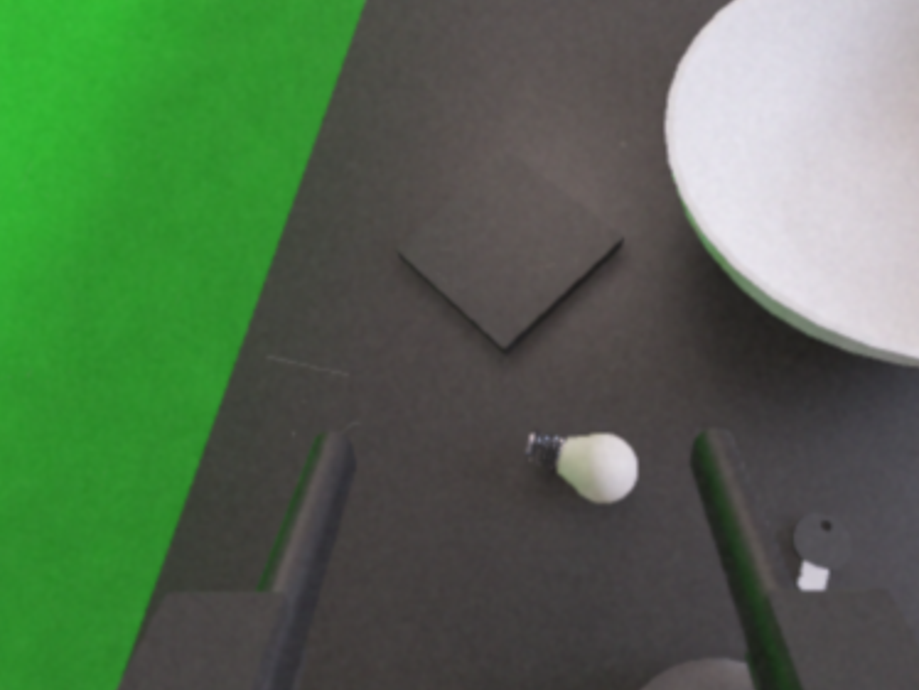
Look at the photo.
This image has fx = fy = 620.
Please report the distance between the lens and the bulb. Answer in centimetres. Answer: 23.6
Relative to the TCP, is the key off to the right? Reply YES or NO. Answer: YES.
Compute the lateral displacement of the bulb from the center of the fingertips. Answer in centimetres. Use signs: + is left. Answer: -2.7
